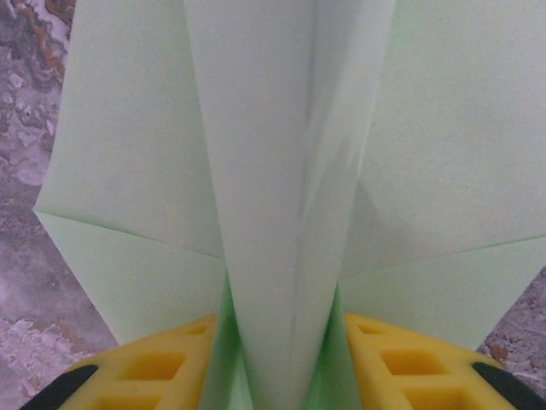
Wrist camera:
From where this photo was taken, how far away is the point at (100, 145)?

The point at (100, 145) sits about 8.7cm away.

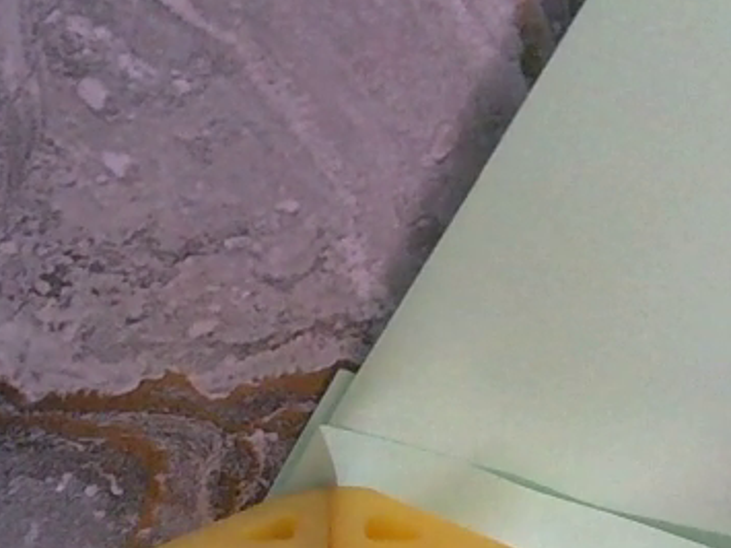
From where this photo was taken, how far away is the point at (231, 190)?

The point at (231, 190) sits about 8.0cm away.

